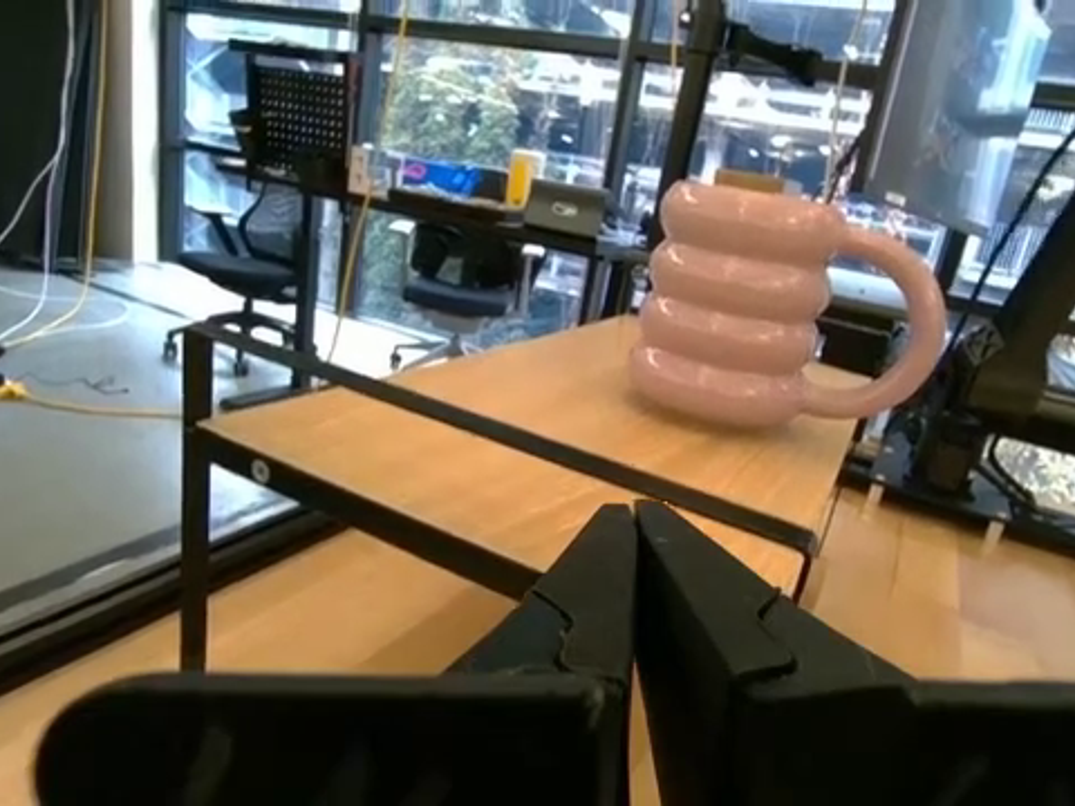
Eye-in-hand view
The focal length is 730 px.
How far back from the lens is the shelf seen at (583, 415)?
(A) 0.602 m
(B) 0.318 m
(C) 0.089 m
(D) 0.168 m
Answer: (B)
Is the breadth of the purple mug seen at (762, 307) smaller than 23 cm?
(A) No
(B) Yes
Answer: (B)
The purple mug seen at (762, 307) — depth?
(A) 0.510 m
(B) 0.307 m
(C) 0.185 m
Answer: (B)
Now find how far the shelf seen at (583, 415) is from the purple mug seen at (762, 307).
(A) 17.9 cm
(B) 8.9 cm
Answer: (B)
